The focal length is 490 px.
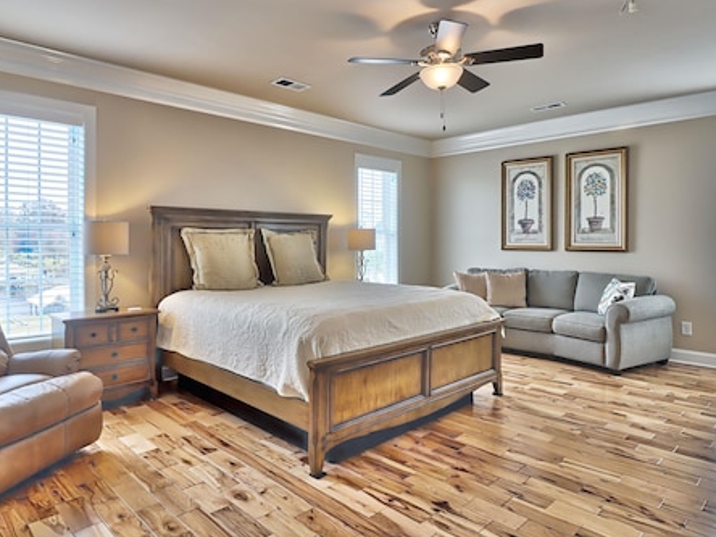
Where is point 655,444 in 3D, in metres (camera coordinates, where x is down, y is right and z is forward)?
(1.10, 1.85, 3.19)

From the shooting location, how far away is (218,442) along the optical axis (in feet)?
10.3

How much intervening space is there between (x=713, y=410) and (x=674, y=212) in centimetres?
231

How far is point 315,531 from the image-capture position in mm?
2191

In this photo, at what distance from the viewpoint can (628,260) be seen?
5.65 m

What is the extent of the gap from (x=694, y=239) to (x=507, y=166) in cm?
223

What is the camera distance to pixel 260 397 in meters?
3.15

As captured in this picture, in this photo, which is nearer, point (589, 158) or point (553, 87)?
point (553, 87)

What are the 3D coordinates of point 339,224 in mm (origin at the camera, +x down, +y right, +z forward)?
(-538, -240, 6050)

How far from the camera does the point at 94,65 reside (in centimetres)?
387

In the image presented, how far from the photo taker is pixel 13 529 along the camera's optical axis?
2132 mm

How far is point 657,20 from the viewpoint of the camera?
3.28 m

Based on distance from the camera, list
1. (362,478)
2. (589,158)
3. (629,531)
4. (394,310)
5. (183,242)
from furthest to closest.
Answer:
(589,158) → (183,242) → (394,310) → (362,478) → (629,531)

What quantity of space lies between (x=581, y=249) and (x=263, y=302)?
4.19m

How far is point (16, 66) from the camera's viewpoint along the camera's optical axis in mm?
3528

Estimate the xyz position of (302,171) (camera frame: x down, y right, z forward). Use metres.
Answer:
(-1.11, -0.65, 5.61)

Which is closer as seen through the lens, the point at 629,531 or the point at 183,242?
the point at 629,531

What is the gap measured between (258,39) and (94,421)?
9.01 feet

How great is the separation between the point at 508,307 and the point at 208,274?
349cm

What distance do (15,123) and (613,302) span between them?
216 inches

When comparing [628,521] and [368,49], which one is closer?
[628,521]

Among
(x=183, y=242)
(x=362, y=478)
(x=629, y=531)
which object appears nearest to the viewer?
(x=629, y=531)

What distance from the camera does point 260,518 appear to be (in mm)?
2281
